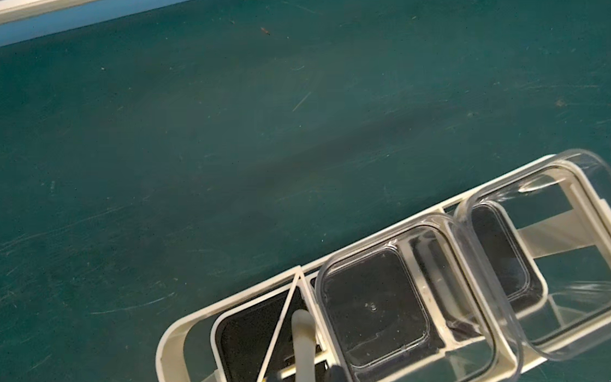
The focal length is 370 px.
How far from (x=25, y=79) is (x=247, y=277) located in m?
0.27

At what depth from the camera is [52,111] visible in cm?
31.5

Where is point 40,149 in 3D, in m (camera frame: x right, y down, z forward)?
(-0.225, -0.034, 0.306)

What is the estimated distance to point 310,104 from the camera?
31.2 centimetres

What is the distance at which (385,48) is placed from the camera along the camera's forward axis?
32.4 centimetres

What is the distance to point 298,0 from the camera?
0.34 metres

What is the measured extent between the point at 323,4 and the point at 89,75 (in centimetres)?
22.3

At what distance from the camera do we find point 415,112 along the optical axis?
30.8cm

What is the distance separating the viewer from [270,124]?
0.31 metres

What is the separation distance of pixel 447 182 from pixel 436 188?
1.0cm

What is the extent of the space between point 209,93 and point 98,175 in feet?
0.36

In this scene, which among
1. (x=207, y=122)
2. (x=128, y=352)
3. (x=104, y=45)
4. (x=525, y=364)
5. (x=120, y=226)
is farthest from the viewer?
(x=104, y=45)

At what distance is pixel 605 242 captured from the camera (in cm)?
18.8

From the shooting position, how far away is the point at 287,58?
324 mm

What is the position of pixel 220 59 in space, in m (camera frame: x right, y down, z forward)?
(-0.078, -0.111, 0.325)

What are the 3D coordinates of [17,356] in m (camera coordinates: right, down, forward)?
(-0.207, 0.109, 0.266)

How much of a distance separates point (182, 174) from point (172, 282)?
7.9cm

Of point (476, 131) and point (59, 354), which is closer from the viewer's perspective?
point (59, 354)

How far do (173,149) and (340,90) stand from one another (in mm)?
150

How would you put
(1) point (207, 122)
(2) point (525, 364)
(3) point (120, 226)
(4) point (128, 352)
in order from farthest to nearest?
(1) point (207, 122) → (3) point (120, 226) → (4) point (128, 352) → (2) point (525, 364)

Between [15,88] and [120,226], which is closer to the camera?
[120,226]

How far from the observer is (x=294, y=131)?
1.002ft

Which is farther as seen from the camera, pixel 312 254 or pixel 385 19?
pixel 385 19
